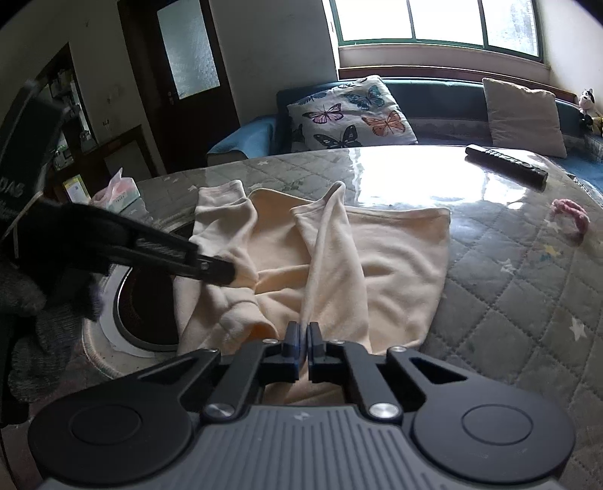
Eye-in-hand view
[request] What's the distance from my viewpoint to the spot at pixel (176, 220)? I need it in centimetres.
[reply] 41.8 cm.
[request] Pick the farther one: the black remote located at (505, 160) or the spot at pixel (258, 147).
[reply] The spot at pixel (258, 147).
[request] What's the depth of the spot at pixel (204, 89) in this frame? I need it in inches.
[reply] 81.0 in.
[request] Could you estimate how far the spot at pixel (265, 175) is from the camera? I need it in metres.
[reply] 0.482 m.
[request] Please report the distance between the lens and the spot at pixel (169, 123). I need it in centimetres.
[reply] 216.6 cm.
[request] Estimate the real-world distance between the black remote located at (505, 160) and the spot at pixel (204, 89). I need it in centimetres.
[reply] 247.8 cm.
